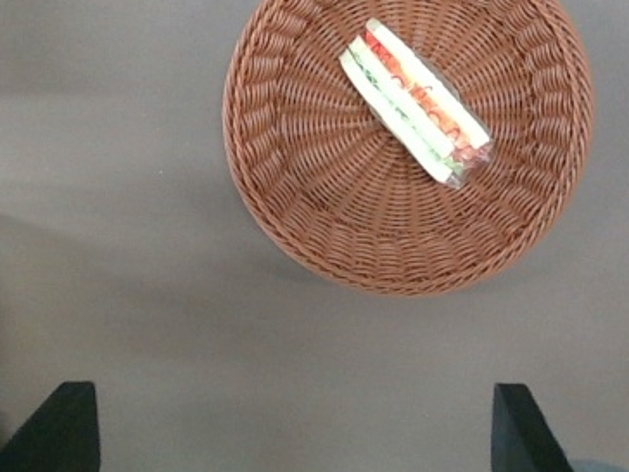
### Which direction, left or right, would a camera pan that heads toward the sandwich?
Right

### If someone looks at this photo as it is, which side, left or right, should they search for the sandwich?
Right

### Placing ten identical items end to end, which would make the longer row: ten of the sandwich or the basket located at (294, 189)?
The basket

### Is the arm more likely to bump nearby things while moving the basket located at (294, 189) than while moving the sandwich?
Yes

